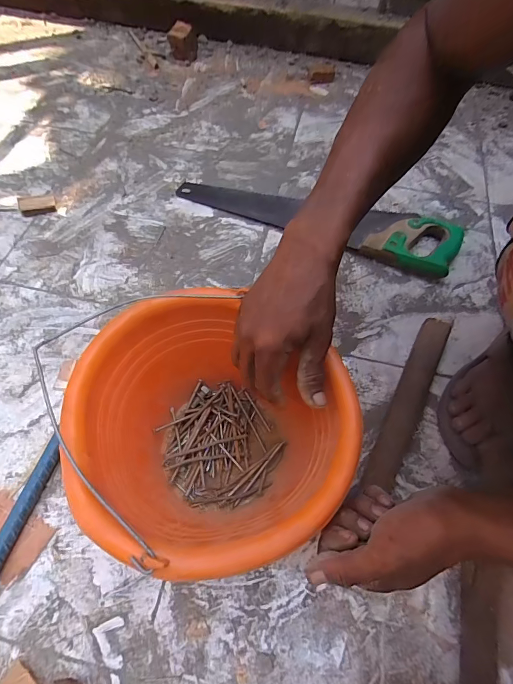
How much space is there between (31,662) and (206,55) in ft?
3.862

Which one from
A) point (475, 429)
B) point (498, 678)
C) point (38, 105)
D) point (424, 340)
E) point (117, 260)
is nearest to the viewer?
point (498, 678)

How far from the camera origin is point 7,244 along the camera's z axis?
614mm

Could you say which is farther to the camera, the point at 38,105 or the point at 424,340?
the point at 38,105

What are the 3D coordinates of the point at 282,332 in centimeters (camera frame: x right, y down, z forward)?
(2.1, -0.8, 30.0)

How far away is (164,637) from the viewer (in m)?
0.374

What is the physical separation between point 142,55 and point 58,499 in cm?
102.6

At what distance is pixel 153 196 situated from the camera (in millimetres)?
686

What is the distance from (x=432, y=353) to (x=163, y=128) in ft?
2.294

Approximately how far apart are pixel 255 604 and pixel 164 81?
1.038m

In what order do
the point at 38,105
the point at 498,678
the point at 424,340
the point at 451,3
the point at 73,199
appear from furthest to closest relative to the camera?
1. the point at 38,105
2. the point at 73,199
3. the point at 424,340
4. the point at 498,678
5. the point at 451,3

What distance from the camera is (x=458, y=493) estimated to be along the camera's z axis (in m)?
0.274

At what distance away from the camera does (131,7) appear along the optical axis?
952mm

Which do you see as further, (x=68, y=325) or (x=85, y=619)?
(x=68, y=325)

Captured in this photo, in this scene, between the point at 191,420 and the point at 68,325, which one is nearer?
the point at 191,420

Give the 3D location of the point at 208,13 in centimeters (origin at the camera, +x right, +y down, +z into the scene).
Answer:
(-11.9, -81.3, 91.9)

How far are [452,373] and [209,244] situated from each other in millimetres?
433

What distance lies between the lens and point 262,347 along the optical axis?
0.306 m

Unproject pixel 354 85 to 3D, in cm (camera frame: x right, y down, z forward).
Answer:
(23.6, -61.4, 89.0)

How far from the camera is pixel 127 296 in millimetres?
580

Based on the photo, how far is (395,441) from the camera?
47.0cm

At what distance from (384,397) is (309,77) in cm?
80.6

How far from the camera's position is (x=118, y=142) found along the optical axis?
759 millimetres
